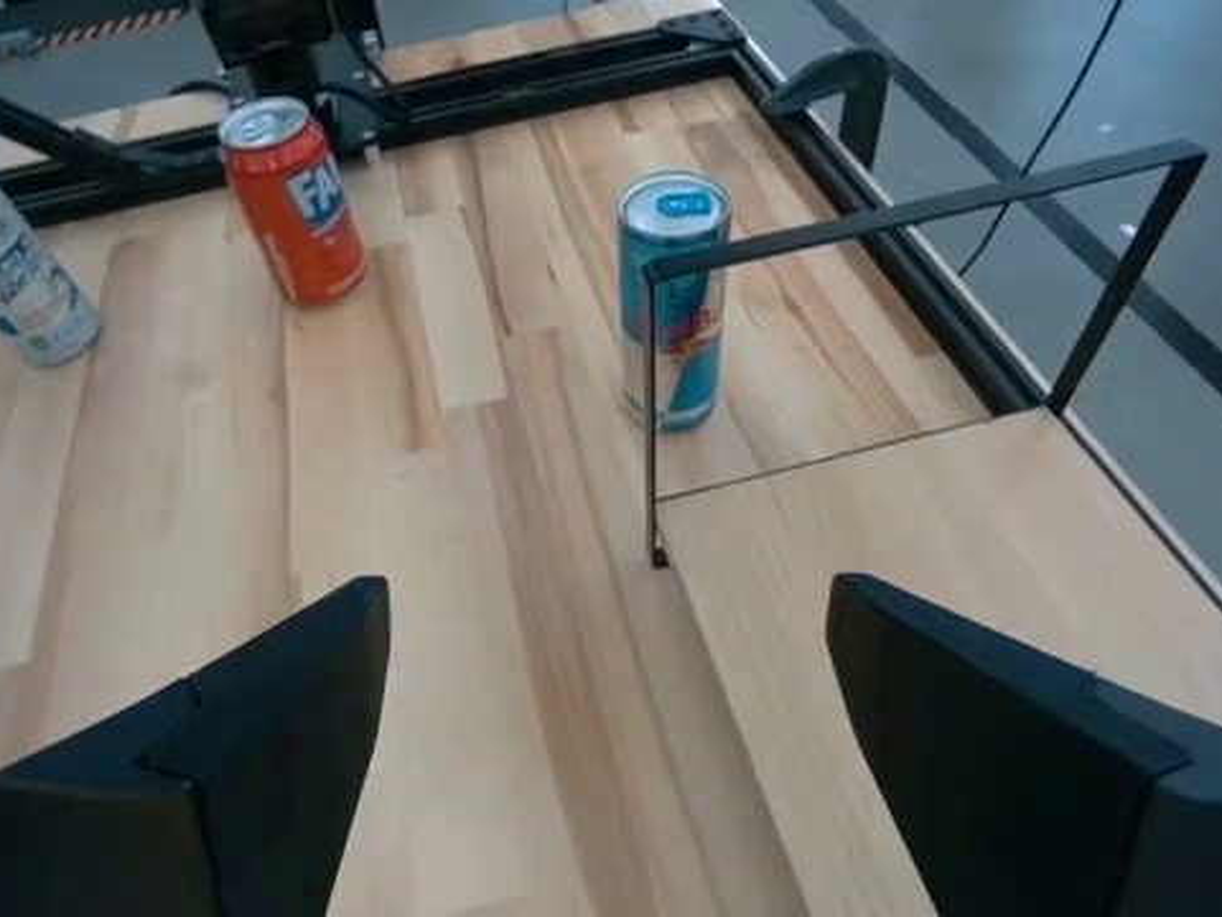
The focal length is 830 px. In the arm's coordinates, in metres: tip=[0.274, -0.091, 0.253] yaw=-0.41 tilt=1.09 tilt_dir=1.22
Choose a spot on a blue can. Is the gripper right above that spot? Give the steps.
Blue can: pixel (675, 301)
Spot straight below the gripper: below the image
Offset right in the image ~ 0.036 m
Offset up in the image ~ 0.261 m
Image right, in the arm's axes = (cos(yaw), sin(yaw)) = (cos(-0.41), sin(-0.41)) = (0.917, -0.399)
Image up, in the arm's axes = (-sin(yaw), cos(yaw)) = (0.399, 0.917)
Move = offset right * image right + offset up * image up = 0.036 * (0.917, -0.399) + 0.261 * (0.399, 0.917) = (0.137, 0.225) m
Target = tip + move = (0.274, -0.091) + (0.137, 0.225) = (0.411, 0.134) m
Distance to move = sqrt(0.137**2 + 0.225**2) = 0.263 m
Lined up (within 0.02 m)? 0.263 >= 0.02, so no
